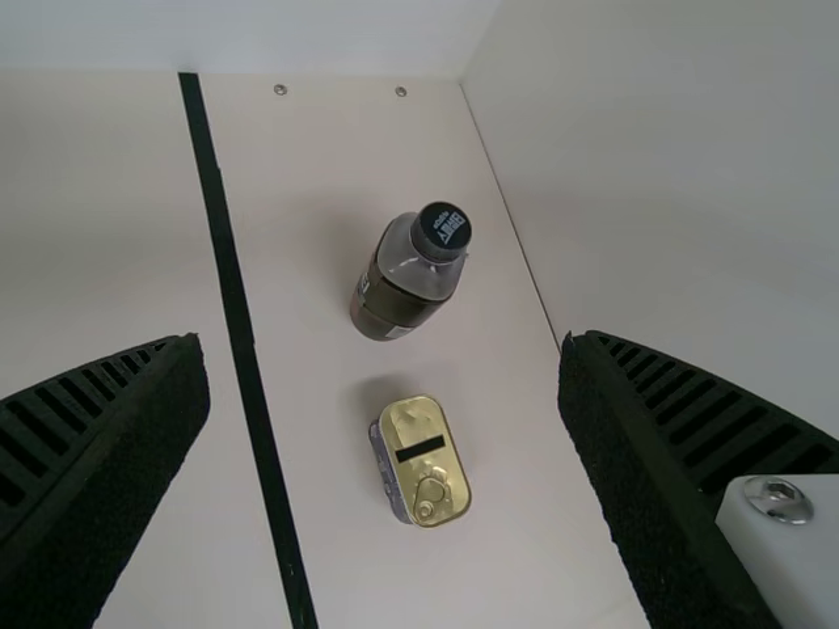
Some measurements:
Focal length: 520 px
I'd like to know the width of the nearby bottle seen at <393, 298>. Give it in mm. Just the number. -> 66
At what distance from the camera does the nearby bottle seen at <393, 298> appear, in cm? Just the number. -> 39.1
